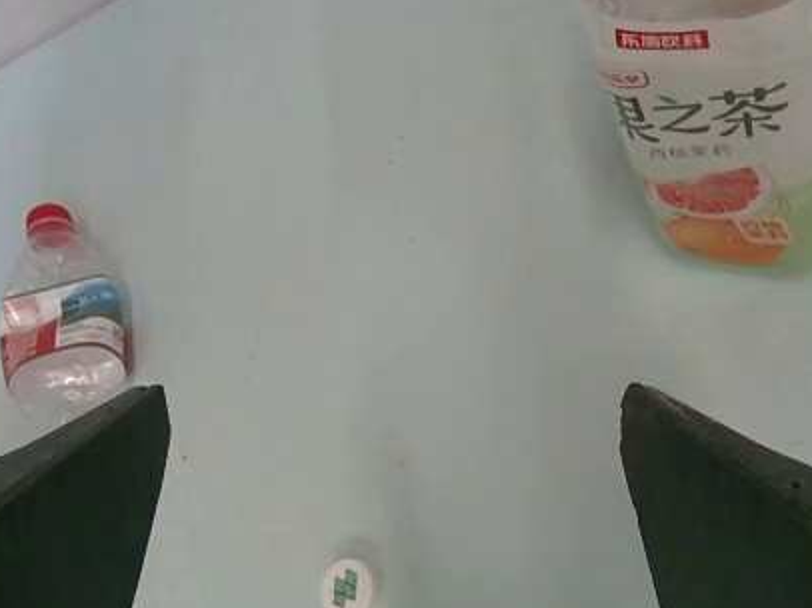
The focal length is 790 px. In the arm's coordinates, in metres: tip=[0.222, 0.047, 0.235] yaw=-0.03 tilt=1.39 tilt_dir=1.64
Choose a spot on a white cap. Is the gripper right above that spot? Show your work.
White cap: at (351, 581)
Where the gripper would land: (646, 571)
Gap right in the picture ≈ -0.141 m
Gap up in the picture ≈ 0.007 m
Picture right, in the arm's axes = (cos(yaw), sin(yaw)) = (cos(-0.03), sin(-0.03)) = (1.000, -0.030)
Picture up, in the arm's axes = (-sin(yaw), cos(yaw)) = (0.030, 1.000)
Move = gap right × picture right + gap up × picture up = -0.141 × (1.000, -0.030) + 0.007 × (0.030, 1.000) = (-0.141, 0.011) m
New position = tip + move = (0.222, 0.047) + (-0.141, 0.011) = (0.081, 0.058) m
Length of the move = √((-0.141)² + 0.011²) = 0.141 m
Lined up (within 0.02 m)? 0.141 ≥ 0.02, so no
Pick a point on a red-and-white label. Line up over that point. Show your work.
Red-and-white label: at (693, 41)
Where the gripper would land: (646, 571)
Gap right in the picture ≈ 0.067 m
Gap up in the picture ≈ 0.113 m
Picture right, in the arm's axes = (cos(yaw), sin(yaw)) = (cos(-0.03), sin(-0.03)) = (1.000, -0.030)
Picture up, in the arm's axes = (-sin(yaw), cos(yaw)) = (0.030, 1.000)
Move = gap right × picture right + gap up × picture up = 0.067 × (1.000, -0.030) + 0.113 × (0.030, 1.000) = (0.070, 0.111) m
New position = tip + move = (0.222, 0.047) + (0.070, 0.111) = (0.292, 0.158) m
Length of the move = √(0.070² + 0.111²) = 0.131 m
Lined up before the move (within 0.02 m)? 0.131 ≥ 0.02, so no
